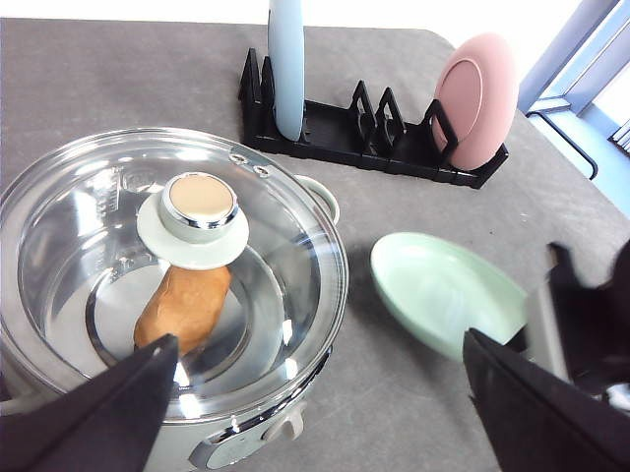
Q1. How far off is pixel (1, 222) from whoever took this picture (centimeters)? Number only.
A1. 28.6

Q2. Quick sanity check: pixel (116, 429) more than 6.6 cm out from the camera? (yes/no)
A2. Yes

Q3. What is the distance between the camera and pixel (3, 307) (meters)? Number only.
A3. 0.258

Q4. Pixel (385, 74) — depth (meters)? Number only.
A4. 0.906

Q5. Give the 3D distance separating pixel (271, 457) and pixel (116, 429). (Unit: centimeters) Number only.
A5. 33.2

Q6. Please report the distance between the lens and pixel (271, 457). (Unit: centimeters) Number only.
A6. 38.7

